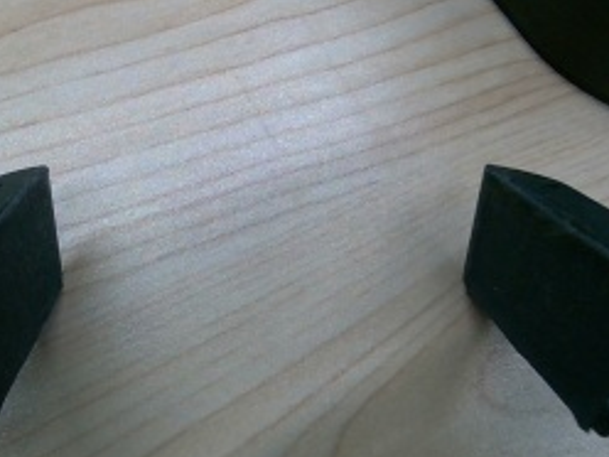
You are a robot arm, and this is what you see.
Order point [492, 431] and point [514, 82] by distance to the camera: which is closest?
Point [492, 431]

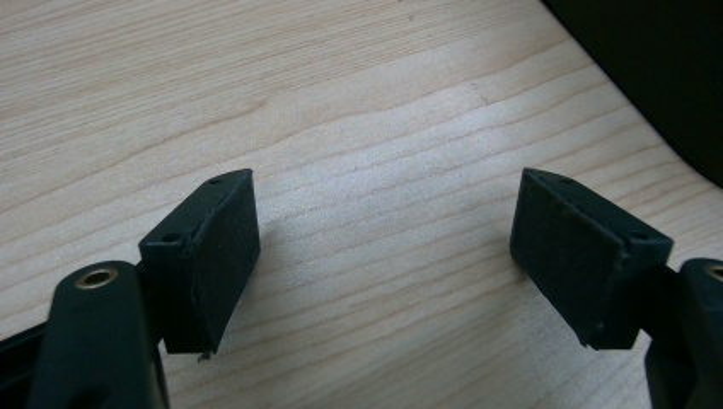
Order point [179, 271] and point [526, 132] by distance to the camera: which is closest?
Point [179, 271]

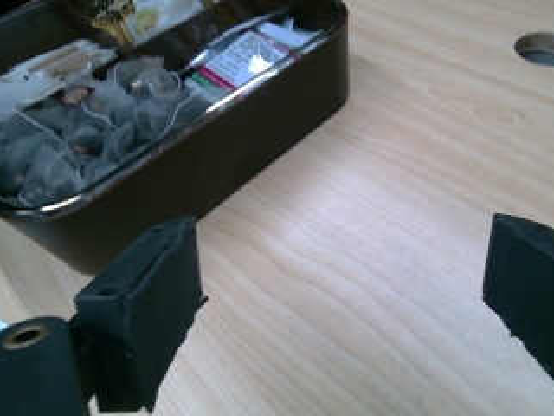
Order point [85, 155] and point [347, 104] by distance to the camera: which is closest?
Point [85, 155]

